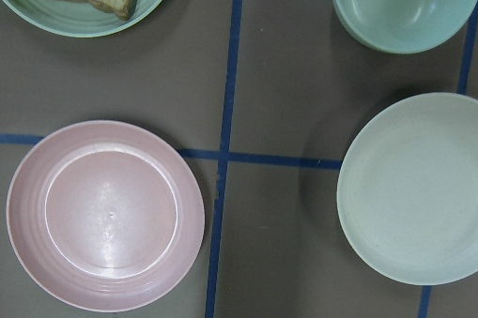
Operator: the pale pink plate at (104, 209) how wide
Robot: That'd be about 20.4 cm.
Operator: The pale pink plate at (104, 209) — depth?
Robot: 47.1 cm from the camera.
